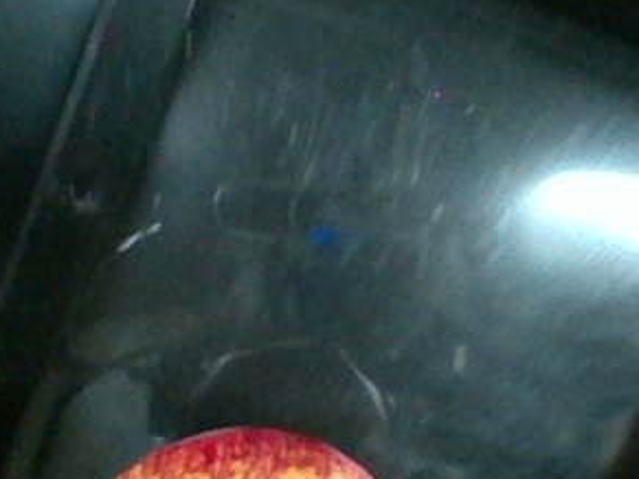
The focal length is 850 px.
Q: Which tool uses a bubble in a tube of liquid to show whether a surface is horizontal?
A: A spirit level
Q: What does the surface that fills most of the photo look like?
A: It is a dark, glossy surface with pale streaks and scuffs.
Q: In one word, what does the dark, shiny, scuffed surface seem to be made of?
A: Plastic
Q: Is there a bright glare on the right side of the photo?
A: Yes, there is.
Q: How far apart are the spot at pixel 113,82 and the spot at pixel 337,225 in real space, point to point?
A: 64 mm.
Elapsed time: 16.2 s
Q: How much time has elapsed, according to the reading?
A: 16.2 seconds
